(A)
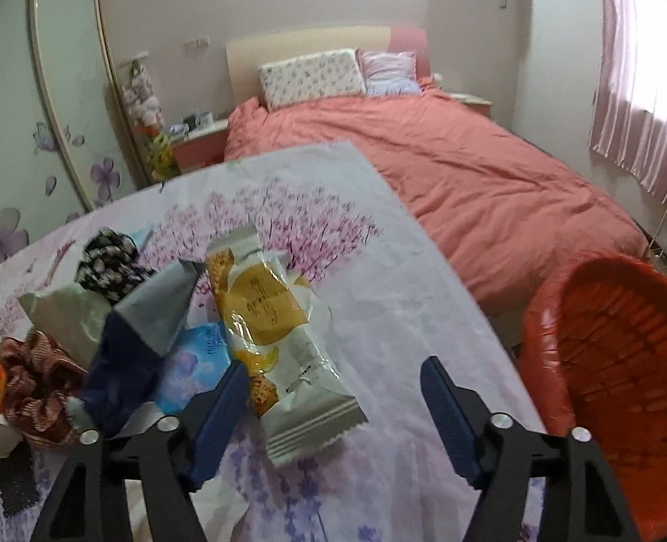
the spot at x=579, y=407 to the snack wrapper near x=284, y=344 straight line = 423 mm
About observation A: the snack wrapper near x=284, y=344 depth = 133 mm
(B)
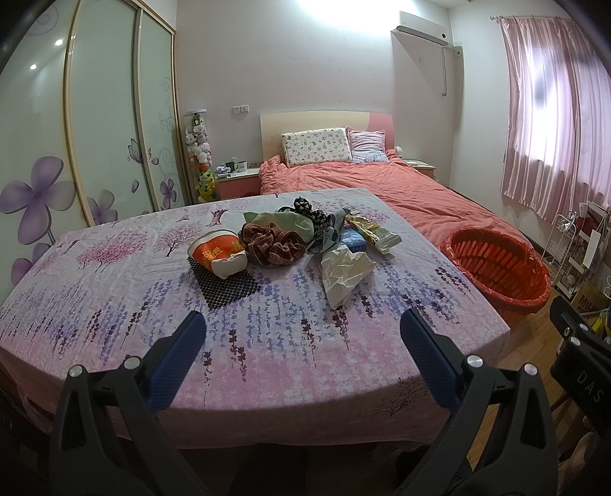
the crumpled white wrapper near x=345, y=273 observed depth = 301 mm
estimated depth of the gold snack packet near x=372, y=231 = 404 mm
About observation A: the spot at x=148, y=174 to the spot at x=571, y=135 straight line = 3520 mm
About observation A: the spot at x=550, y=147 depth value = 2029 mm
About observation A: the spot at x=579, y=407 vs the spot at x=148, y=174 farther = the spot at x=148, y=174
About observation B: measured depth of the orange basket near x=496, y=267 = 459 mm
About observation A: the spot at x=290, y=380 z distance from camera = 120 mm
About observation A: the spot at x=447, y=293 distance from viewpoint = 182 mm
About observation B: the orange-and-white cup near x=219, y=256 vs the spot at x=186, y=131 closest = the orange-and-white cup near x=219, y=256
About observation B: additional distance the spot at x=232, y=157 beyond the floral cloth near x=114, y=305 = 2004 mm
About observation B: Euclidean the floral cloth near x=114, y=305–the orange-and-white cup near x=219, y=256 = 204 mm
